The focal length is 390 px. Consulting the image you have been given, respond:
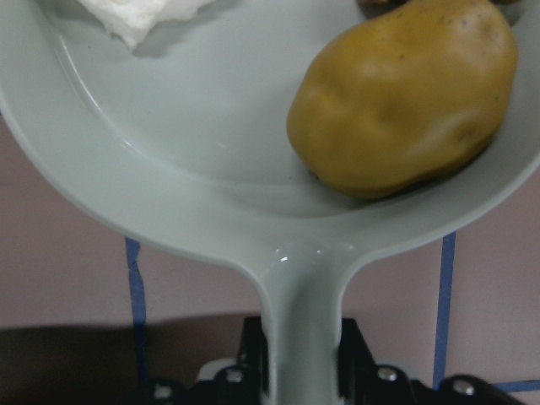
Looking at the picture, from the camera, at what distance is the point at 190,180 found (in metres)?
0.180

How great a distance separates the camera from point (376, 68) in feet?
0.438

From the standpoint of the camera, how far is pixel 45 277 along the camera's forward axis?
0.928ft

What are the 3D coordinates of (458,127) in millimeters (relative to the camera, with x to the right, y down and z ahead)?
(64, -26, 135)

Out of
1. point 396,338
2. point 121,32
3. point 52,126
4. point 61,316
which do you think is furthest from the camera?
point 396,338

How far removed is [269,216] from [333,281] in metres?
0.044

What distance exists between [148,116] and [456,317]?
278 millimetres

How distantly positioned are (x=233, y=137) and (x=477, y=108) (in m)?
0.102

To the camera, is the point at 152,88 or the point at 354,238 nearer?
the point at 354,238

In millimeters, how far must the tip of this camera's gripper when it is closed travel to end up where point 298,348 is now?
28

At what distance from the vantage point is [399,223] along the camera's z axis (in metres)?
0.145

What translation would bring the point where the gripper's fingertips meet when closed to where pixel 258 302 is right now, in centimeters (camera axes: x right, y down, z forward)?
(-2.2, 1.9, 13.9)

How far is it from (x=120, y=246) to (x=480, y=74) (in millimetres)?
247

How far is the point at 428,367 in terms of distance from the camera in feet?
1.050

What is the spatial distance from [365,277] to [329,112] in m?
0.189

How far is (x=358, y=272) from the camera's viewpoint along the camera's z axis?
0.301m

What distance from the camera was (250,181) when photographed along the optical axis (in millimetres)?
184

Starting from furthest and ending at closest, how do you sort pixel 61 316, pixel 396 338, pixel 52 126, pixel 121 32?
pixel 396 338
pixel 61 316
pixel 121 32
pixel 52 126

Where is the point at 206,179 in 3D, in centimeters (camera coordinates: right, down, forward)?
(-3.0, -1.1, 18.2)

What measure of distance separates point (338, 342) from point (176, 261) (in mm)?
183

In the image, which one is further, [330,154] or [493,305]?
[493,305]

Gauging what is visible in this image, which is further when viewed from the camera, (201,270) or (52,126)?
(201,270)

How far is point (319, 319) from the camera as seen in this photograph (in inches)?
5.32

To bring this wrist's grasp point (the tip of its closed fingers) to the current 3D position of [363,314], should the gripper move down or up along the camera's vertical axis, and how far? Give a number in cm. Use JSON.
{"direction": "down", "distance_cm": 3.0}

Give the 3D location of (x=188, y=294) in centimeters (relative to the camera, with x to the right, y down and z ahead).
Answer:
(-6.2, 6.8, 29.4)

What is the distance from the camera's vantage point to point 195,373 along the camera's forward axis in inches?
12.00

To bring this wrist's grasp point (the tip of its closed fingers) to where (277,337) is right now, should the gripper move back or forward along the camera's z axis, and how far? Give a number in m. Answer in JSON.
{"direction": "back", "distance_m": 0.027}
